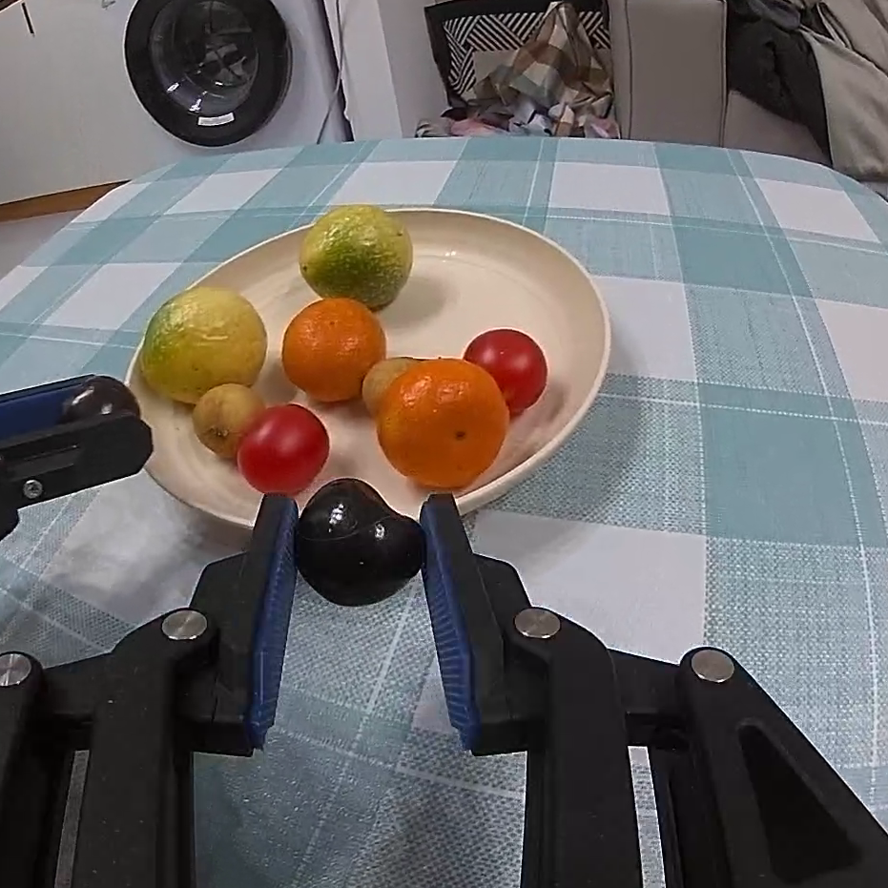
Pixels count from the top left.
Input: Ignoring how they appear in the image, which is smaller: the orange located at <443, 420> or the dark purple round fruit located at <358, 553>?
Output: The dark purple round fruit.
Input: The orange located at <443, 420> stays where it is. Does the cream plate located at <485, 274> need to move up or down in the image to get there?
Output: Down.
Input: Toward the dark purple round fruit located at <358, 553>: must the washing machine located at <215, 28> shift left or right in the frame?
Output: Right.
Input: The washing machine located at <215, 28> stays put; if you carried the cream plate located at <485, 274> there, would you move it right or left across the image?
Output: Left.
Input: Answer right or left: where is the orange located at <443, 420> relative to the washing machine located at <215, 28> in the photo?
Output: Right.
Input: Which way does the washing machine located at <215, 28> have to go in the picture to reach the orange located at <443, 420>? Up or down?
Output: Down.
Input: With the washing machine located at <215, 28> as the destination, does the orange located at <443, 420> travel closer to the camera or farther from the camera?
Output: Farther.
